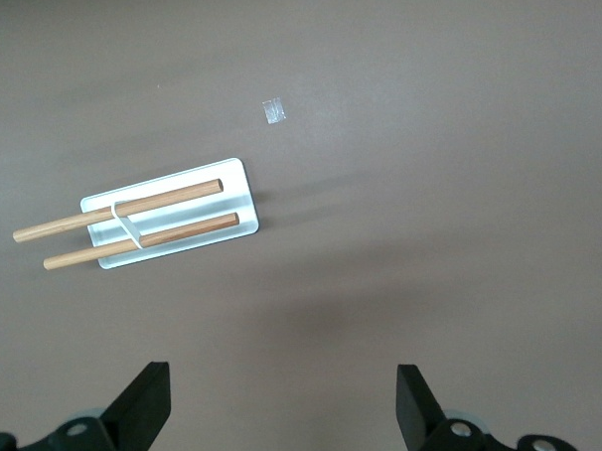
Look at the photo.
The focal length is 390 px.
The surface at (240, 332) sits 556 mm from the camera.
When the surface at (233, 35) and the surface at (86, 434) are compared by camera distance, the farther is the surface at (233, 35).
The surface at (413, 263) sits 523 mm from the camera.
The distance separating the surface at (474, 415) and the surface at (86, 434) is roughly 576 mm.
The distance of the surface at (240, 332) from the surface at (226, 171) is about 230 mm.
